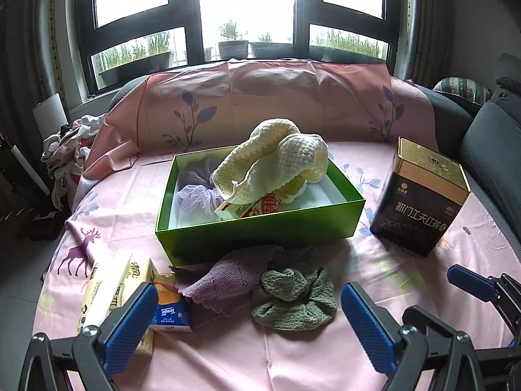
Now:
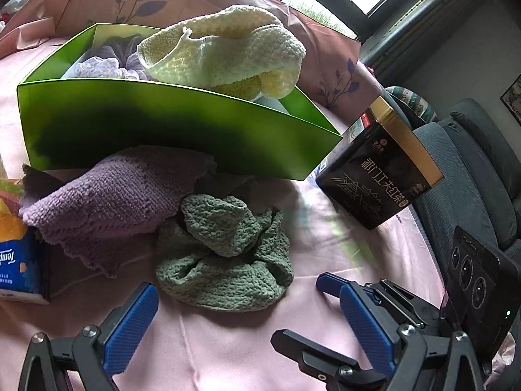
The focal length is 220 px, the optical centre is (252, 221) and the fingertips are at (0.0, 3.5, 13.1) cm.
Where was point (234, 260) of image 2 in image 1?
[294, 302]
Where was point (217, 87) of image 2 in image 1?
[272, 193]
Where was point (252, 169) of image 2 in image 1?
[311, 241]
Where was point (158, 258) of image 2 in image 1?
[253, 305]
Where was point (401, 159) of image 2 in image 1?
[425, 192]
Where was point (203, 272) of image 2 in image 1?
[275, 310]
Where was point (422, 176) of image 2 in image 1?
[448, 199]
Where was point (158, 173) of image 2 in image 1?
[245, 264]
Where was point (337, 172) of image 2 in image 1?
[381, 219]
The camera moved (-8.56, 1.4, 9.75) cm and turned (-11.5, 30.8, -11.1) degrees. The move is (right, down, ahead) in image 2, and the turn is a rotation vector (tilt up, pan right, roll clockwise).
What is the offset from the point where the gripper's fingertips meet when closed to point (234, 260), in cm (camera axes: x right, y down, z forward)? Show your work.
Match in image 1: (294, 302)
Lens distortion: small
Without the rotation = (294, 302) rotated by (11.5, -30.8, 11.1) degrees = (161, 252)
Shift in x = 161 - 234 = -73 px
Pixels from centre = 161 - 252 = -91 px
Depth = (focal length * move right - pixels from centre * move ahead) / shift = (220 * (-8.56) - (-91) * 9.75) / (-73) = (-1883.2 - (-887.25)) / (-73) = -995.95 / (-73) = 13.6 cm
Right of the camera = (x - centre x) * depth / focal length = (234 - 252) * 13.6 / 220 = -1.1 cm
Down from the camera = (y - centre y) * depth / focal length = (260 - 221) * 13.6 / 220 = 2.4 cm
From the fingertips = (right, down, depth) - fingertips = (-1.1, 2.4, 13.6) - (0.0, 3.5, 13.1) = (-1.1, -1.1, 0.5) cm
Is that point where the fingertips would close? maybe
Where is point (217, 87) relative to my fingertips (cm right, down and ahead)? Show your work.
Match in image 1: (272, 193)
Lens distortion: too large to triangulate
Depth by eye ~ 18.1 cm
Right of the camera ~ -3.3 cm
Down from the camera ~ -12.9 cm
From the fingertips = (right, down, depth) - fingertips = (-3.3, -12.9, 18.1) - (0.0, 3.5, 13.1) = (-3.3, -16.4, 5.0) cm
Is that point where the fingertips would close? no
